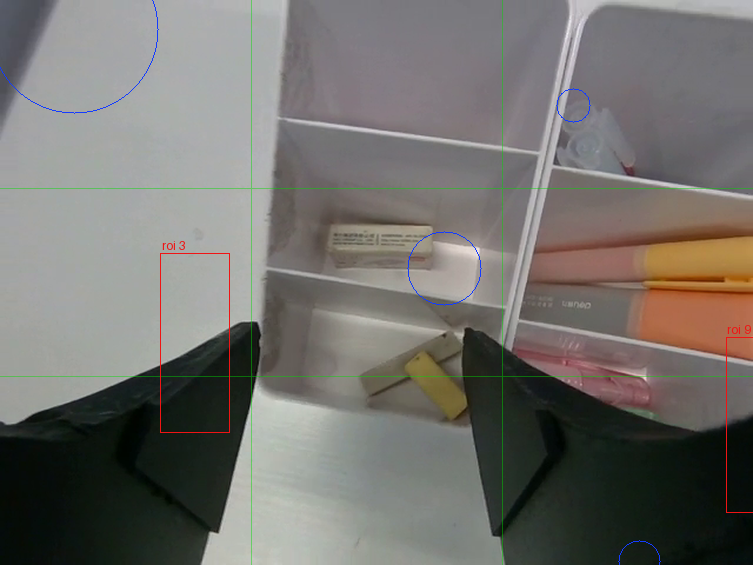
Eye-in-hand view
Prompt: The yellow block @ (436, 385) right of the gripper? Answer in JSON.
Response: {"estimate": true}

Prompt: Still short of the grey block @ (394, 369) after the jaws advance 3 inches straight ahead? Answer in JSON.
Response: {"estimate": false}

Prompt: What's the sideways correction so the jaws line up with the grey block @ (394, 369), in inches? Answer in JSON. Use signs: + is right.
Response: {"right_in": 0.6}

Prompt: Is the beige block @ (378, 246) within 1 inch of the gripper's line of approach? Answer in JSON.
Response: {"estimate": false}

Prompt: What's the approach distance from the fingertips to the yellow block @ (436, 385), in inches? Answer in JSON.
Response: {"estimate_in": 1.2}

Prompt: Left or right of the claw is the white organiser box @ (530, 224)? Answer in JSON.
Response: {"estimate": "right"}

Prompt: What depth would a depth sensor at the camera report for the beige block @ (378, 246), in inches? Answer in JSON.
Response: {"estimate_in": 9.3}

